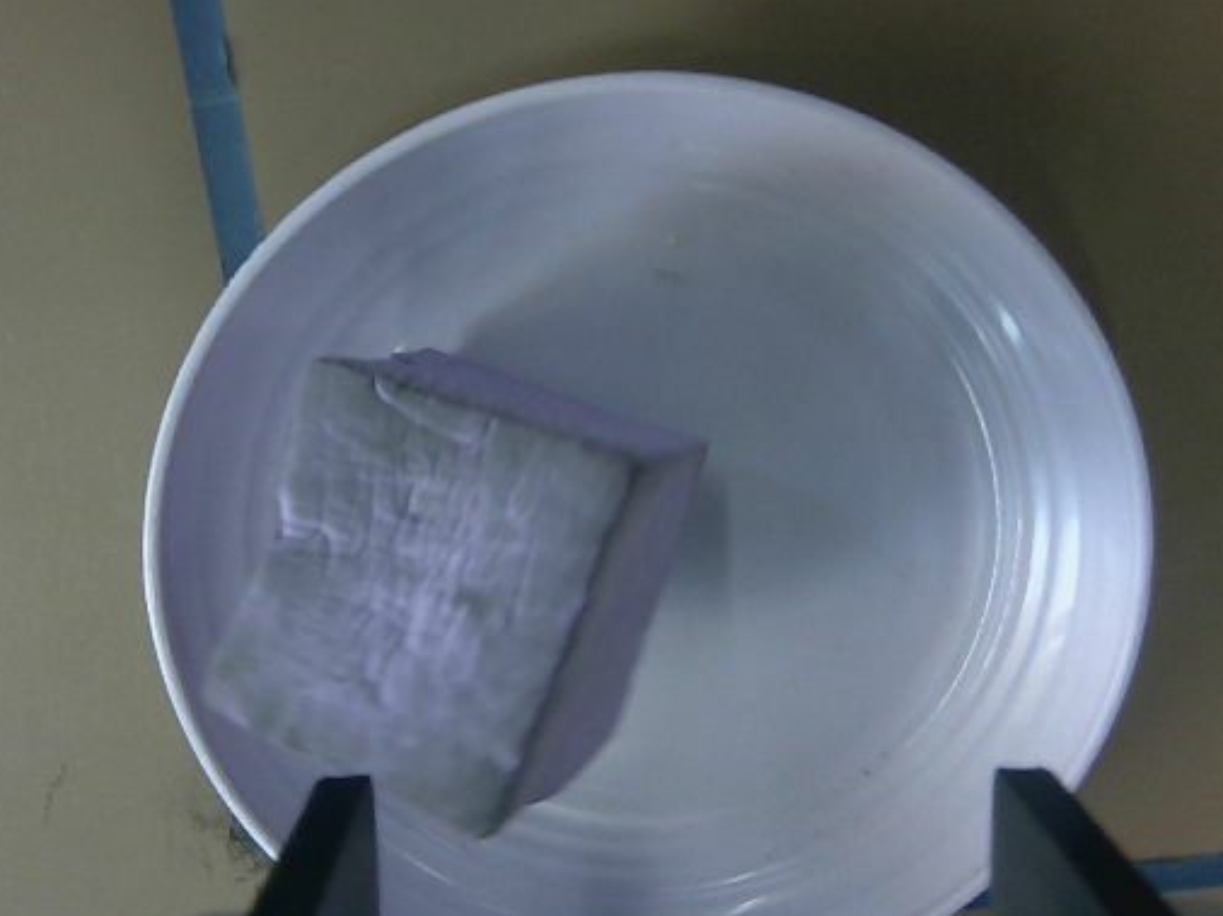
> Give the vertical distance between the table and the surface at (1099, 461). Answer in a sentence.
It's 20 mm up.
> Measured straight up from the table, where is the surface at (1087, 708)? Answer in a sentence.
It's 23 mm up.
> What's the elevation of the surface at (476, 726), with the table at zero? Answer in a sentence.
Its height is 70 mm.
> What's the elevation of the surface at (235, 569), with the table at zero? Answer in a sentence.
Its height is 15 mm.
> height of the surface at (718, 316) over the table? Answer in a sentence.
It's 0 mm up.
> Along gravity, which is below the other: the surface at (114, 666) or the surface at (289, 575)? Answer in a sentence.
It's the surface at (114, 666).
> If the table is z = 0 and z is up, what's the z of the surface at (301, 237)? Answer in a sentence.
It's 25 mm up.
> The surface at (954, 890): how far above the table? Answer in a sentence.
Its height is 24 mm.
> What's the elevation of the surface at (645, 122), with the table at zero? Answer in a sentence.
It's 19 mm up.
